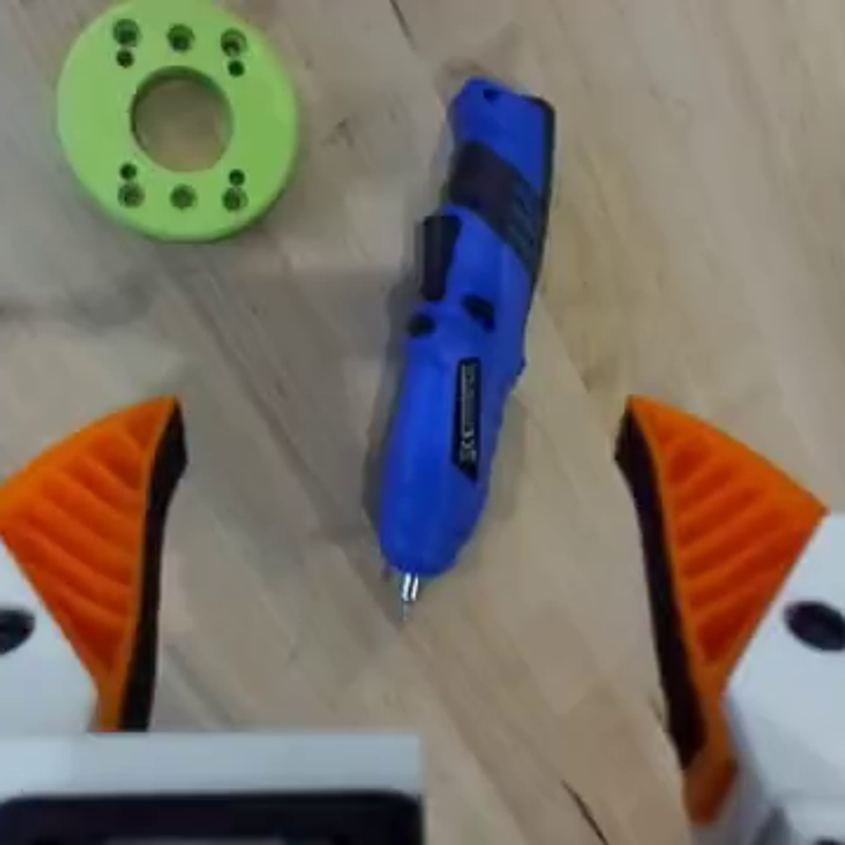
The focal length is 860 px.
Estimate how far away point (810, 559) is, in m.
0.152
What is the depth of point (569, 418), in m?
0.404
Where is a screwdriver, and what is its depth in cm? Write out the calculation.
Pixel: (463, 329)
Edge pixels: (411, 605), (512, 89)
Size in pixels = √((512 - 411)² + (605 - 89)²) = 526 px
True size ≈ 22.7 cm
Depth = focal length × true size / size in pixels = 860 × 22.7 / 526 = 37.1 cm
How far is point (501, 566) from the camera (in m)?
0.408
